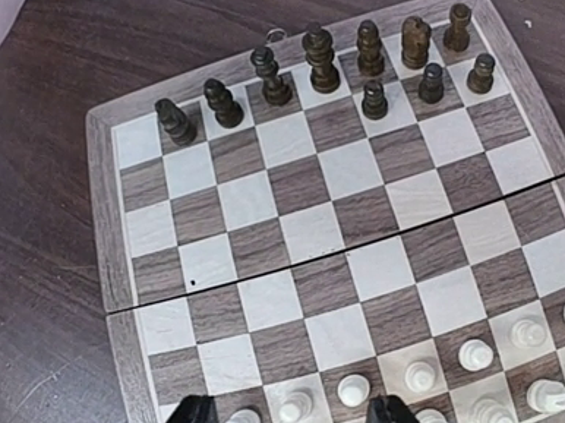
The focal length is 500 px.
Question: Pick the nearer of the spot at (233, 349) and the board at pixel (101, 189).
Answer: the spot at (233, 349)

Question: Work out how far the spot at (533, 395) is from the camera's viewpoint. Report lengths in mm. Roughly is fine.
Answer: 221mm

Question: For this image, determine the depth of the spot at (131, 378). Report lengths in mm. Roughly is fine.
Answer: 268mm

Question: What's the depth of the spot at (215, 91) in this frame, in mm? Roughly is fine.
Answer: 264mm

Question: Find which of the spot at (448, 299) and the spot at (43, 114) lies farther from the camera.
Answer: the spot at (43, 114)

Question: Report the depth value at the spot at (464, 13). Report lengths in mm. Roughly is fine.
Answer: 256mm

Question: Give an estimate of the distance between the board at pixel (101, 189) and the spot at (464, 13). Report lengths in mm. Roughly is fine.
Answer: 247mm

